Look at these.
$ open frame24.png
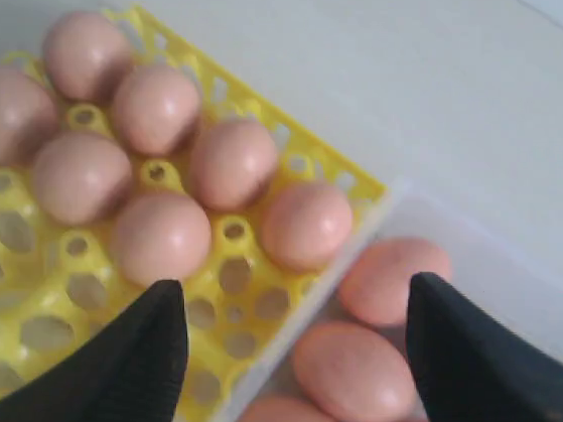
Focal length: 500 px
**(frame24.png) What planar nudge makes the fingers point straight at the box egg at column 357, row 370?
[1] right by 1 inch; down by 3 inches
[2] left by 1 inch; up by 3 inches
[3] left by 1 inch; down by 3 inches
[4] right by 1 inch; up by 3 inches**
[1] right by 1 inch; down by 3 inches

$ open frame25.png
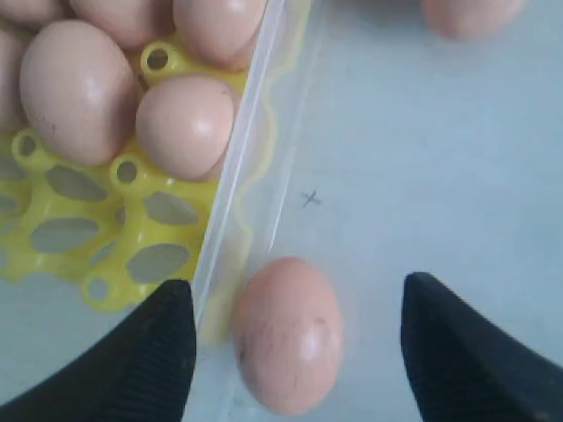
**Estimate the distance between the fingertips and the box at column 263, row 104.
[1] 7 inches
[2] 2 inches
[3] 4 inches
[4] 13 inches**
[3] 4 inches

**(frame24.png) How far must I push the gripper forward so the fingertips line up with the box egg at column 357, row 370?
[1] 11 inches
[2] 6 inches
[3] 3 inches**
[3] 3 inches

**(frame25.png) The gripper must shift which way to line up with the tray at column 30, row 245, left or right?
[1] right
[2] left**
[2] left

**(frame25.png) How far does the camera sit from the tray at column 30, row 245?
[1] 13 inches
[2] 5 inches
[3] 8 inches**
[3] 8 inches

